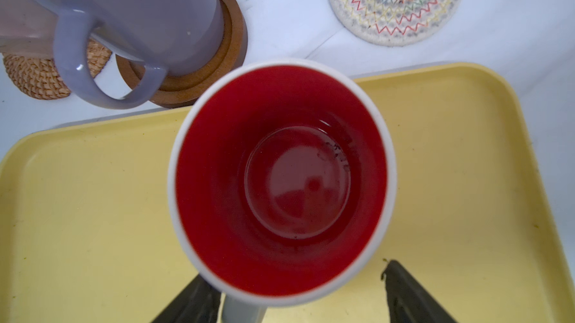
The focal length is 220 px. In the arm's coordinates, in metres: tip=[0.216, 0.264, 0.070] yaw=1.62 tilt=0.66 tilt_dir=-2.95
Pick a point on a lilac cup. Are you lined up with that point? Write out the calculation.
Lilac cup: pixel (151, 11)
Where the gripper would land, going straight down: (298, 273)
Error right in the picture ≈ -0.078 m
Error up in the picture ≈ 0.122 m
Picture right, in the arm's axes = (cos(yaw), sin(yaw)) = (cos(1.62), sin(1.62)) = (-0.049, 0.999)
Picture up, in the arm's axes = (-sin(yaw), cos(yaw)) = (-0.999, -0.049)
Move = error right × picture right + error up × picture up = -0.078 × (-0.049, 0.999) + 0.122 × (-0.999, -0.049) = (-0.118, -0.084) m
New position = tip + move = (0.216, 0.264) + (-0.118, -0.084) = (0.098, 0.180) m
Distance to move = √((-0.118)² + (-0.084)²) = 0.145 m
Lined up (within 0.02 m)? 0.145 ≥ 0.02, so no
